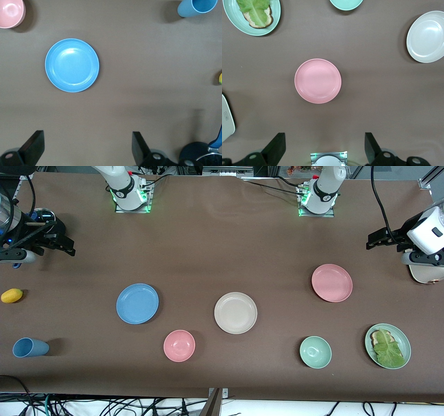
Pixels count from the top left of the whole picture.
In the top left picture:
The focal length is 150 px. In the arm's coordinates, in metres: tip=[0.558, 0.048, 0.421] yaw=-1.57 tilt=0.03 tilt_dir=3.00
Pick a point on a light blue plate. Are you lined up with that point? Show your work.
Light blue plate: at (72, 65)
Where the gripper would land: (96, 80)
Offset right in the picture ≈ -0.088 m
Offset up in the picture ≈ 0.062 m
Picture right, in the arm's axes = (cos(yaw), sin(yaw)) = (cos(-1.57), sin(-1.57)) = (0.001, -1.000)
Picture up, in the arm's axes = (-sin(yaw), cos(yaw)) = (1.000, 0.001)
Move = offset right · picture right + offset up · picture up = -0.088 · (0.001, -1.000) + 0.062 · (1.000, 0.001) = (0.062, 0.088) m
Goal = tip + move = (0.558, 0.048) + (0.062, 0.088) = (0.620, 0.136) m
Length of the move = √(0.062² + 0.088²) = 0.108 m
Lined up (within 0.02 m)? 0.108 ≥ 0.02, so no
